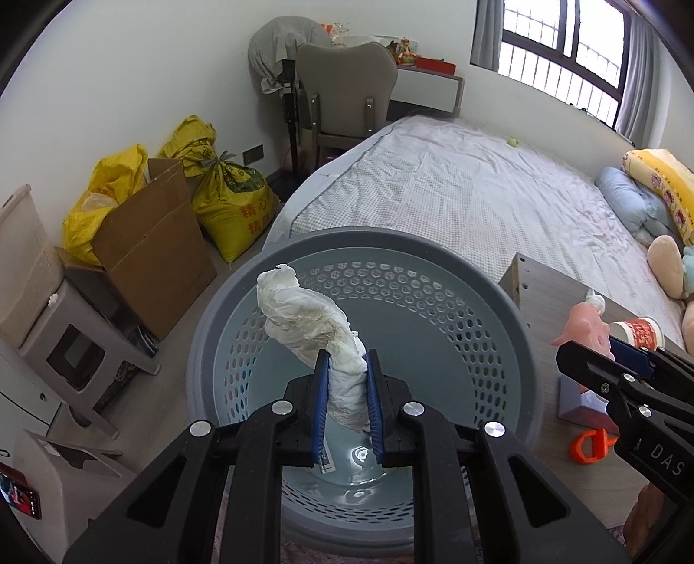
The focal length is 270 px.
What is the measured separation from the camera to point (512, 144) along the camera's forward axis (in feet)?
3.373

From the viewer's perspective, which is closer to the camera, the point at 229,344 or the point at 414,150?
the point at 229,344

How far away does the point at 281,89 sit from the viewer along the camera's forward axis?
1.017 m

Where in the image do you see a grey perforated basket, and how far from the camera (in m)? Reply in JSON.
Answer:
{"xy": [391, 243], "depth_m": 0.256}

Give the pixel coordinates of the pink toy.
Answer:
(584,323)

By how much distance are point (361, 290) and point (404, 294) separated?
0.156ft

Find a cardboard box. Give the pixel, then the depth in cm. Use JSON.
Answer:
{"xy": [152, 243], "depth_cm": 67.2}

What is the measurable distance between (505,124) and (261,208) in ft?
4.977

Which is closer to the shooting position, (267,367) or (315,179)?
(267,367)

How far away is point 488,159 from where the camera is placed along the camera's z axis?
2.573 ft

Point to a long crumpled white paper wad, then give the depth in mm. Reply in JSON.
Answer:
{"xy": [304, 313], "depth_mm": 119}

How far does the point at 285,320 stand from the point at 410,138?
0.929 metres

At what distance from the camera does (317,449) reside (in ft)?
0.218

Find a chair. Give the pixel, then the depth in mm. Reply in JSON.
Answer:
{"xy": [347, 91], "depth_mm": 927}

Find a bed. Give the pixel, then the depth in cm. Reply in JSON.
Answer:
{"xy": [477, 182], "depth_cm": 62.3}

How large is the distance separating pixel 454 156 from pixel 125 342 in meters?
1.222

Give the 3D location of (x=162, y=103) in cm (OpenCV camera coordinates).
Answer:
(-74.3, -75.5, 67.3)

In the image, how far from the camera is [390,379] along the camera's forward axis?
0.097m

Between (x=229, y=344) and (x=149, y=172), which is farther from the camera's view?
(x=149, y=172)

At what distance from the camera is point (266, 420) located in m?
0.071

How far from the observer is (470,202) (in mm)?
541

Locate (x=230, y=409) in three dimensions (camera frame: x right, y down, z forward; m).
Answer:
(-0.089, 0.091, 0.176)

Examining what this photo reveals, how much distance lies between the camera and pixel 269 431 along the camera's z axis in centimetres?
6.5
